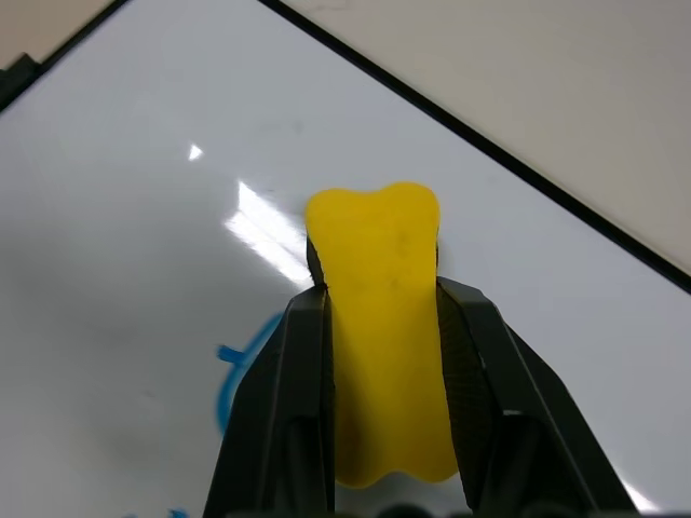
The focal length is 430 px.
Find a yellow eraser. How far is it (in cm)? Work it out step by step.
Position in the image: (373, 237)
Endpoints: (370, 192), (391, 471)
Size in the image = √((391 − 370)² + (471 − 192)²) = 280 px
Physical size ≈ 6.1 cm
Depth = focal length × physical size ÷ size in the image = 430 × 6.1 ÷ 280 = 9.4 cm
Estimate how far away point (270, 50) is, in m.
0.135
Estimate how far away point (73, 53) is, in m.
0.137
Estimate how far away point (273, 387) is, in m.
0.066
